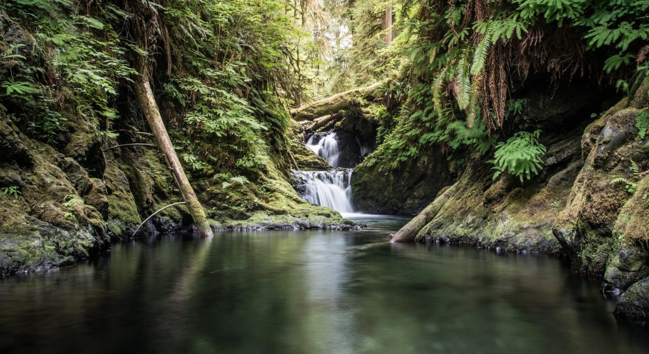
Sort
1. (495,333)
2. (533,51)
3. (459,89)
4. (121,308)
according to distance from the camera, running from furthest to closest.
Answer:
(533,51)
(459,89)
(121,308)
(495,333)

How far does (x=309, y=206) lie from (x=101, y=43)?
6807mm

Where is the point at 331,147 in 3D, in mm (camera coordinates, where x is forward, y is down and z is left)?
(21578, -1673, -414)

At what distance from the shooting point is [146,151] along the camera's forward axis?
1020 cm

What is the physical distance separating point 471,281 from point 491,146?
3.91m

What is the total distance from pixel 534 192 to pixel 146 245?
723cm

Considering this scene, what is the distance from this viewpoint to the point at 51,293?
3932 mm

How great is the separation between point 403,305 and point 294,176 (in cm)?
1228

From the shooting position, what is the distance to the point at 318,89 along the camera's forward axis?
31703 mm

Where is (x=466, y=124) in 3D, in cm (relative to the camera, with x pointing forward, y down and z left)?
(696, -95, -257)

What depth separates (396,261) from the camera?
6.02 meters

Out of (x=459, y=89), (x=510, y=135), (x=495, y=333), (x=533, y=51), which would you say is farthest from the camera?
(x=510, y=135)

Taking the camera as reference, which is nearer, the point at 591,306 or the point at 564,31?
the point at 591,306

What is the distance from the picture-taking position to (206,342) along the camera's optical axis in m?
2.89

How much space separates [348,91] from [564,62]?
1467 centimetres

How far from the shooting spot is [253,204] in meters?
11.0

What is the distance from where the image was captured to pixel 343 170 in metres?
18.8

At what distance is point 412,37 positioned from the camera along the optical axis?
553 inches

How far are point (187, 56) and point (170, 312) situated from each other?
930 centimetres

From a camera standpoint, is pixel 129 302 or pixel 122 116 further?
pixel 122 116

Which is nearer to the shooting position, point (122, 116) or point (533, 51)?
point (533, 51)

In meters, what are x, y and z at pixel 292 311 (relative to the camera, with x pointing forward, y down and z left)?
(3.64, 1.28, 0.30)

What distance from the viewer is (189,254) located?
258 inches
